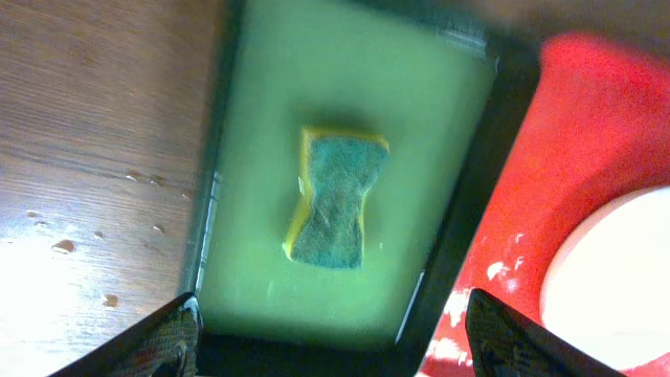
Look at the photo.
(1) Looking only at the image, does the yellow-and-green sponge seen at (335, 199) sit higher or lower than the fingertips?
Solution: Higher.
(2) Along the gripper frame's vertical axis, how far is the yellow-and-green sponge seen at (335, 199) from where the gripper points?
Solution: Down: 3.3 centimeters.
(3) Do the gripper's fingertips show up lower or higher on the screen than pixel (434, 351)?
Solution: Higher.
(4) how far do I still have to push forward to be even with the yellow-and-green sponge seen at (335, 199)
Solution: 12.8 centimeters.
